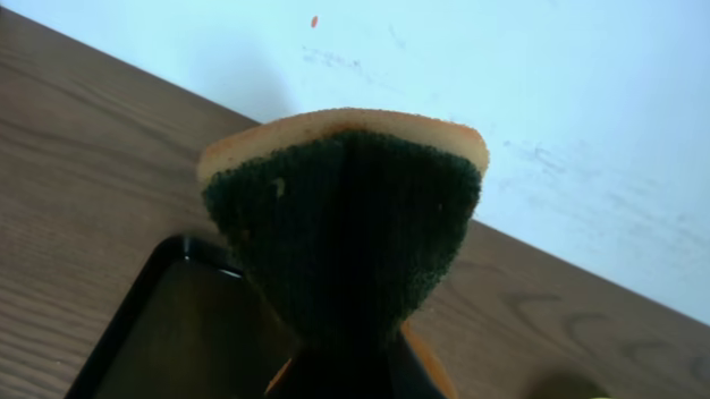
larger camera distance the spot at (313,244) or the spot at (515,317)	The spot at (515,317)
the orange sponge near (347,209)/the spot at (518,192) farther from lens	The spot at (518,192)
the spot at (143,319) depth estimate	321 mm
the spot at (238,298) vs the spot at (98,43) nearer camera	The spot at (238,298)
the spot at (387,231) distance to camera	64 mm
